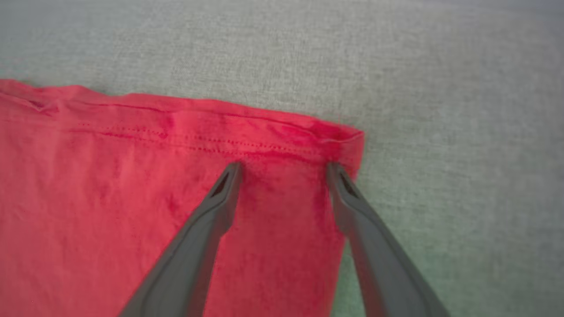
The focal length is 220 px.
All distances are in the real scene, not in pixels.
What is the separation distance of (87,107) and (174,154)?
62mm

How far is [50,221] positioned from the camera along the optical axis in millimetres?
111

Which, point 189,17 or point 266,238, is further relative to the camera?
point 189,17

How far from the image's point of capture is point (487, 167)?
101 millimetres

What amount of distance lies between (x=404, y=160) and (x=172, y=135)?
4.68 inches

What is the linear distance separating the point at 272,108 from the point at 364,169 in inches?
2.20

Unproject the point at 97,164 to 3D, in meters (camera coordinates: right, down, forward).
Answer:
(-0.100, 0.004, 0.114)

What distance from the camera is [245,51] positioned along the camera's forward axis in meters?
0.126

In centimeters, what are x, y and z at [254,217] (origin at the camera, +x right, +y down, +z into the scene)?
(-1.3, 2.9, 10.3)

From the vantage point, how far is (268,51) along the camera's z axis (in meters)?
0.124

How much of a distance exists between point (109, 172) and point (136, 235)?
1.47 inches

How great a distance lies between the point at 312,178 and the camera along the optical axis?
0.340 ft

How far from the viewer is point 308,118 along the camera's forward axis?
0.352ft

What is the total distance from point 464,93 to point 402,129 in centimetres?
3.8

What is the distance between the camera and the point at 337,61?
11.9 centimetres

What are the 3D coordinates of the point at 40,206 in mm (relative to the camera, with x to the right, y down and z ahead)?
(-135, 28, 113)

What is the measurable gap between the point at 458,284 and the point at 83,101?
21.7cm

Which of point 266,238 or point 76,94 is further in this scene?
point 76,94

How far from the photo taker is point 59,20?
14.9 cm

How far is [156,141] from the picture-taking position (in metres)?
0.113
